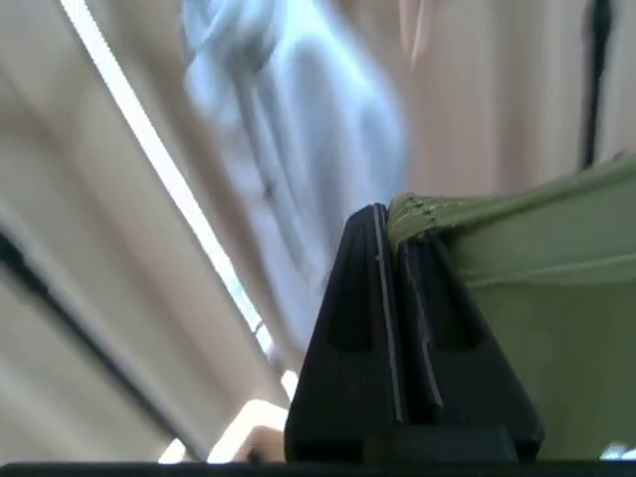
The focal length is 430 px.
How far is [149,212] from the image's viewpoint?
0.65m

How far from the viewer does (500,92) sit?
729 millimetres

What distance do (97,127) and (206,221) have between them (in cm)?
19.8

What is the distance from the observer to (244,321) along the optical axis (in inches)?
31.28

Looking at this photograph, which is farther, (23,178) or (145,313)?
(145,313)

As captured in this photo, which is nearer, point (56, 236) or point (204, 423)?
point (56, 236)

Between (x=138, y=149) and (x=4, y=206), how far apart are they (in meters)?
0.19

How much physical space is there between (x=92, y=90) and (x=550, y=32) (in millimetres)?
712

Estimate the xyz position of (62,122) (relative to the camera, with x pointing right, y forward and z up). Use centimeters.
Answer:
(-31.7, 55.9, 14.5)

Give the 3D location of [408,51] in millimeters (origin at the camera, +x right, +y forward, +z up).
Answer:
(140, 645, 288)

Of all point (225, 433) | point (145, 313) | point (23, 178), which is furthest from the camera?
point (225, 433)

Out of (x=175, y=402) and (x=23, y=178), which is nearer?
(x=23, y=178)

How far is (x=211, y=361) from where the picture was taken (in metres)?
0.84

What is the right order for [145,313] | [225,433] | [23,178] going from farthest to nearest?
1. [225,433]
2. [145,313]
3. [23,178]

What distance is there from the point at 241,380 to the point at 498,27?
31.73 inches

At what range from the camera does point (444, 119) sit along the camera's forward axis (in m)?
0.72

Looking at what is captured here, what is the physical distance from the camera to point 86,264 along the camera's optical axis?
67.2 centimetres

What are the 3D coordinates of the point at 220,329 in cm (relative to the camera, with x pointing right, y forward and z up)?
(-17.5, 79.6, -16.4)

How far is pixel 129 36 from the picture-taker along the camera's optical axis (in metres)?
0.53

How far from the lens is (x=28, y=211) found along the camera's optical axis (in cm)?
60.5

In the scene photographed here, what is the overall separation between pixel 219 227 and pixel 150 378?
33.2cm

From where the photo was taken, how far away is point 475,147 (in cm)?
77.4

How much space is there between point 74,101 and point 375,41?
0.41 metres
